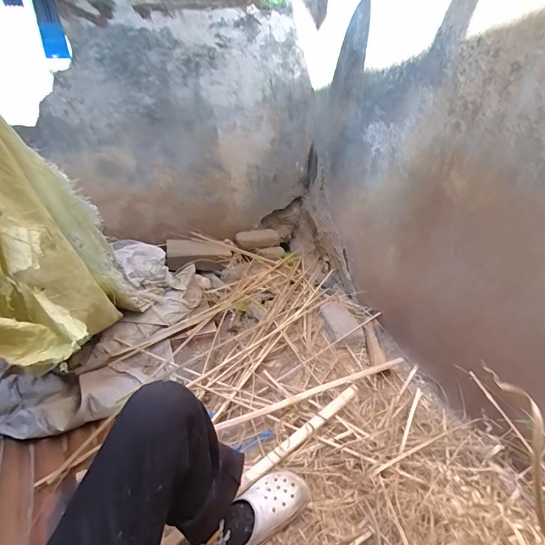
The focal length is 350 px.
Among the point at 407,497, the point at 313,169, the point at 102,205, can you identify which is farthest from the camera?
the point at 313,169

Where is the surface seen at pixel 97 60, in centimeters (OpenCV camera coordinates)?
(-54.2, -65.7, 108.0)

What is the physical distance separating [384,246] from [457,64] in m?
0.563

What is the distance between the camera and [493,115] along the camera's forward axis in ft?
2.498

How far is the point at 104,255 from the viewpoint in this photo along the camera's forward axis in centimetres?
93.9

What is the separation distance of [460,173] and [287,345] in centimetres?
74.4

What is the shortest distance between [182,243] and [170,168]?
337mm

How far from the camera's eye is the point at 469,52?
0.773 meters

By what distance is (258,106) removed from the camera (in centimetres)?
140.5

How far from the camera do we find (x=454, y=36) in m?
0.797

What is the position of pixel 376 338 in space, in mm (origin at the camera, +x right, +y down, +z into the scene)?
(361, 229, 1211)

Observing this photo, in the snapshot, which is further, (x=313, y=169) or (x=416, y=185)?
(x=313, y=169)

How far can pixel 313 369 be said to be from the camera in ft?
3.760

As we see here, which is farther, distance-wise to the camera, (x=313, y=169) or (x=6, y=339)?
(x=313, y=169)

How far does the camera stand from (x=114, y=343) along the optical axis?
42.93 inches

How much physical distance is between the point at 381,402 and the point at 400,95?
0.889 metres

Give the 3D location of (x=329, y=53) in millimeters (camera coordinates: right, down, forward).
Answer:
(222, -846, 1347)

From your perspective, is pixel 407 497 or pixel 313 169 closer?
pixel 407 497

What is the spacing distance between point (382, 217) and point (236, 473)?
88.7 cm

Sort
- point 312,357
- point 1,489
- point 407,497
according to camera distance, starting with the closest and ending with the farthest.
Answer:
point 407,497 < point 1,489 < point 312,357

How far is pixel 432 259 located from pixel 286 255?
763 millimetres

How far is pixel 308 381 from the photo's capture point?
110.7 cm

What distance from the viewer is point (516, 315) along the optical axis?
78.5cm
